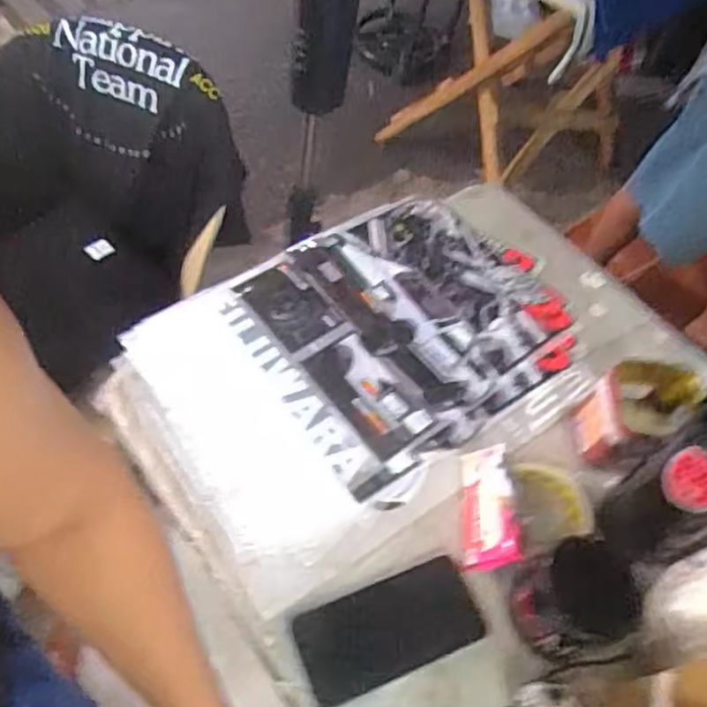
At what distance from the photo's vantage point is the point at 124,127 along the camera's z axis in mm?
1020

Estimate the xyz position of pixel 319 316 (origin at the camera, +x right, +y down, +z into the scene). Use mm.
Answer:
(-40, -44, 798)

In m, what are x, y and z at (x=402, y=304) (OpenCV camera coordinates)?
(0.059, -0.061, 0.835)

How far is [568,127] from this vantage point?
2.024 metres

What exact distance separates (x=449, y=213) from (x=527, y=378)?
25.7cm

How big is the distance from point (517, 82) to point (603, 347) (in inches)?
84.13

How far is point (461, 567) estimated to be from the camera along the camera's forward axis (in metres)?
0.663

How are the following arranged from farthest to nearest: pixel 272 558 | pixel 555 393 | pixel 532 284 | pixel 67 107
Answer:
1. pixel 67 107
2. pixel 532 284
3. pixel 555 393
4. pixel 272 558

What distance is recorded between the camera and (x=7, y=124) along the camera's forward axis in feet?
3.337

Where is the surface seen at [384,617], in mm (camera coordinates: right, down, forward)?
(26, 236, 634)

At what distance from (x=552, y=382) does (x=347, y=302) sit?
252 millimetres

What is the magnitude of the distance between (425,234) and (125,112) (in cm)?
50.4

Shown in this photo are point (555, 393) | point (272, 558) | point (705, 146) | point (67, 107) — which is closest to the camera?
point (272, 558)

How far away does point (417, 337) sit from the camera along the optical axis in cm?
81.2

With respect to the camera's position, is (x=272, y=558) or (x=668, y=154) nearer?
(x=272, y=558)

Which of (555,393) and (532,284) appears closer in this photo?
(555,393)

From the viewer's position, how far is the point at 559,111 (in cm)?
205.8

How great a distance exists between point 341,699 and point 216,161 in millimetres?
739

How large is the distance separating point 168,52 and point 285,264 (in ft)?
1.267

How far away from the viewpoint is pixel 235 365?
2.457 feet

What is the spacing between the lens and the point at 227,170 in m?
1.002

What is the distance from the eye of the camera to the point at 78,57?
3.187 ft

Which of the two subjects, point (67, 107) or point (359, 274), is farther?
point (67, 107)
